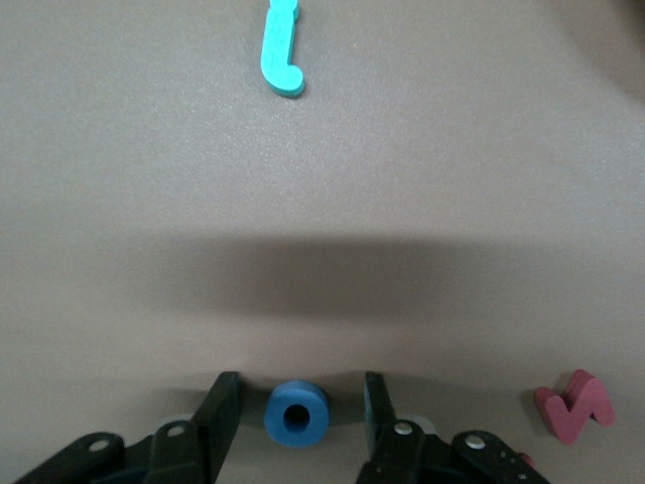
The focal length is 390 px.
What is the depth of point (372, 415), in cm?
12.8
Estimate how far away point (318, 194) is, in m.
0.147
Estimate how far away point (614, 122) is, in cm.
14.7
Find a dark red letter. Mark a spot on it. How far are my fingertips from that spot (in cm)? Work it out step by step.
Where the fingertips would meet: pixel (301, 394), depth ≈ 16.4 cm
Dark red letter: pixel (575, 407), depth ≈ 15.0 cm
Forward = object depth - fingertip depth = 15.0 - 16.4 = -1.4 cm
Right of the fingertips ≈ 10.8 cm
Down from the fingertips ≈ 0.0 cm
Total distance = √(forward² + right² + down²) = √((-1.4)² + 10.8² + 0.0²) = 10.9 cm
